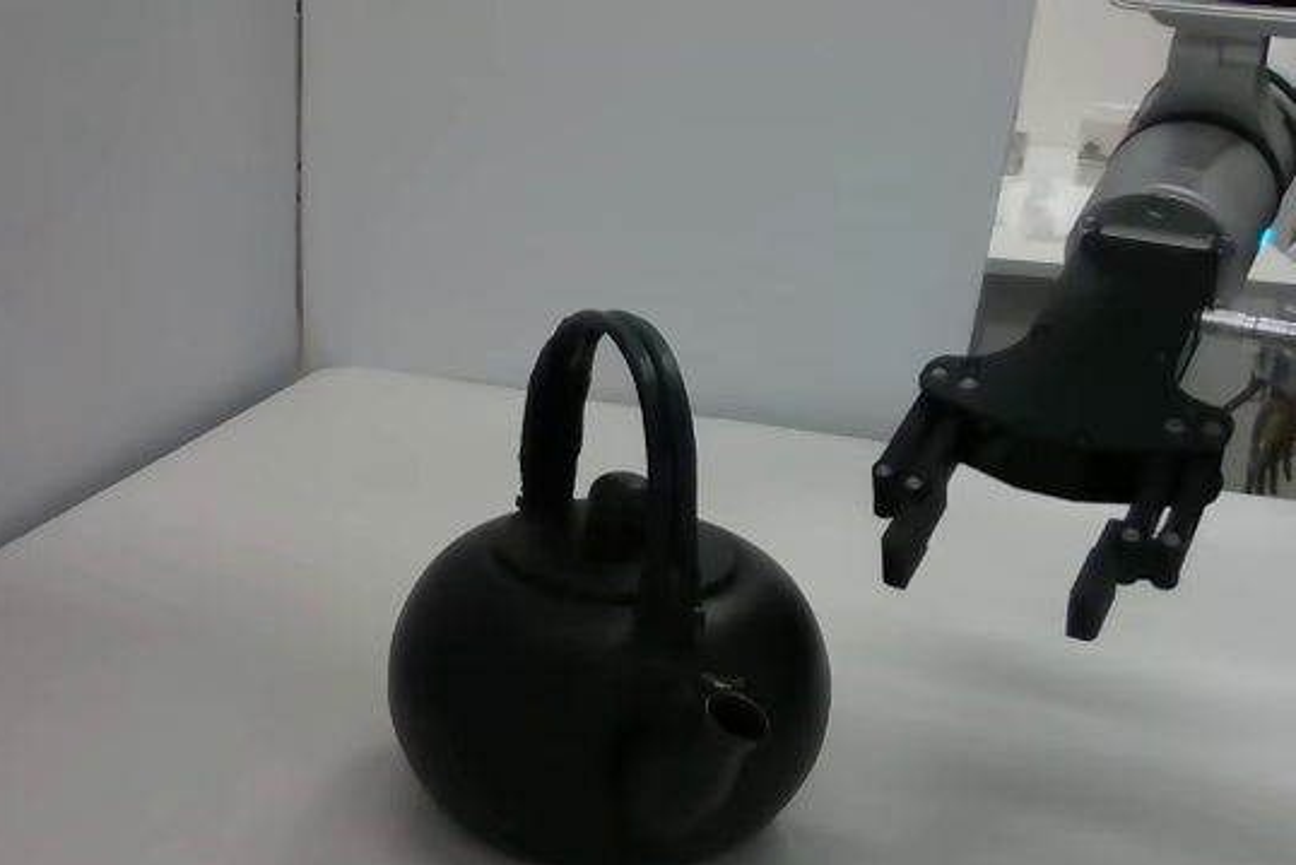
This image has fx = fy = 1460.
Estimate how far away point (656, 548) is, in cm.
38.0
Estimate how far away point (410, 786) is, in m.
0.474
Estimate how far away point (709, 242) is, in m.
0.828
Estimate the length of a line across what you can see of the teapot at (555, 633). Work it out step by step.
Physical span: about 11.5 cm
Opposite edges: (395, 721), (736, 536)
Apparent span = sqrt((736 - 395)^2 + (721 - 536)^2) = 388 px
